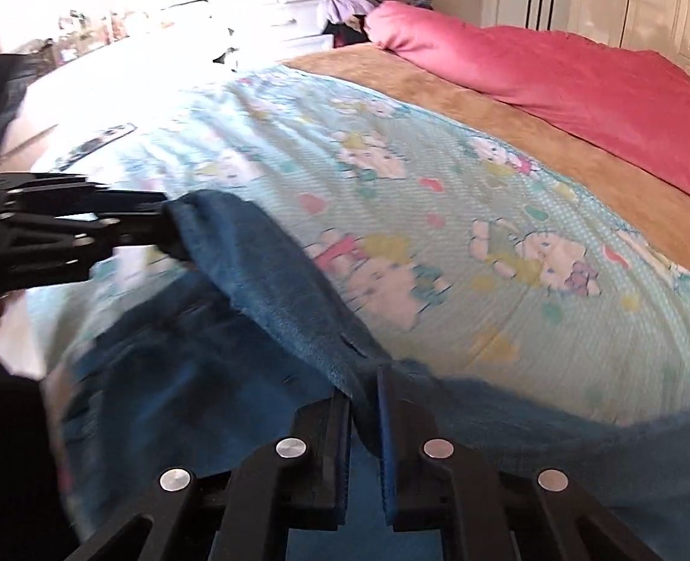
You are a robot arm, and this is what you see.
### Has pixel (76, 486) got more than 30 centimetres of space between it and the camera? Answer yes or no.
No

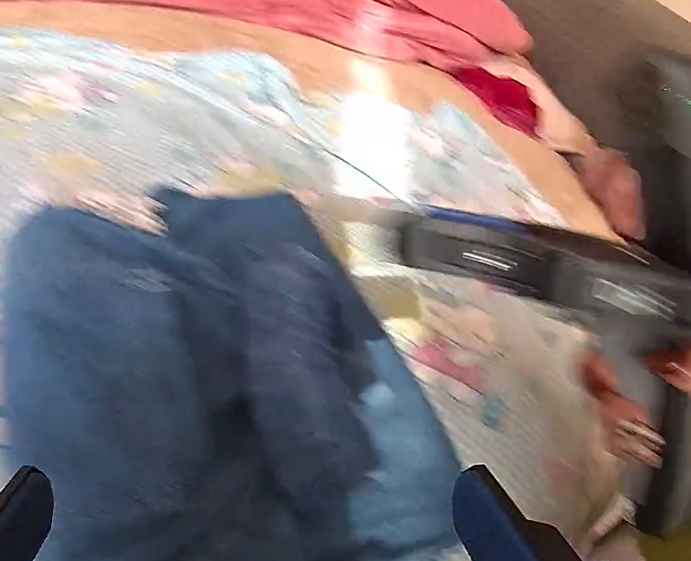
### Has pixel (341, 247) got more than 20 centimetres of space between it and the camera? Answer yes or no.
Yes

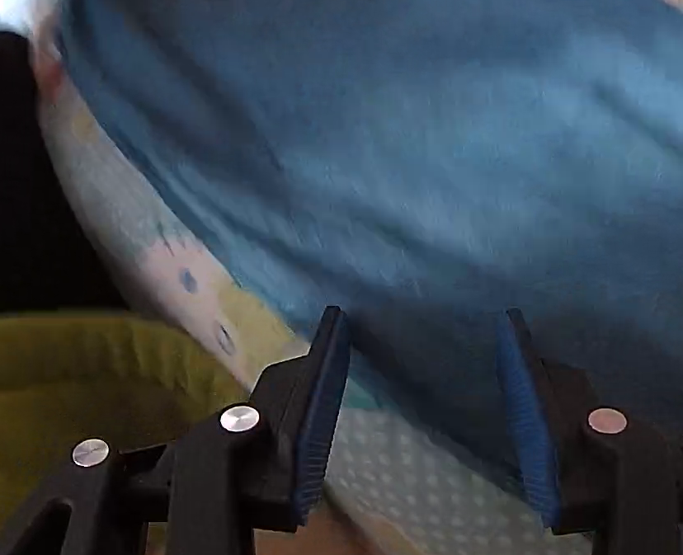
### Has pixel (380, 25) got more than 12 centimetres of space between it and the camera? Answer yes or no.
Yes

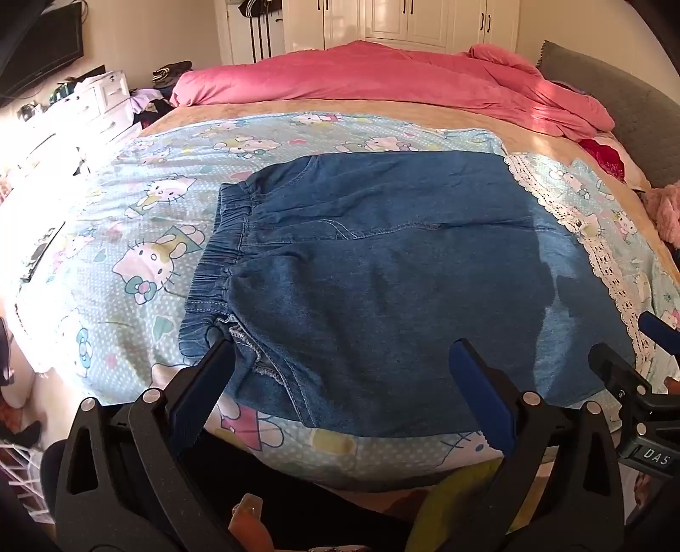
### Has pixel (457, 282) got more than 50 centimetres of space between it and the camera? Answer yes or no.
No

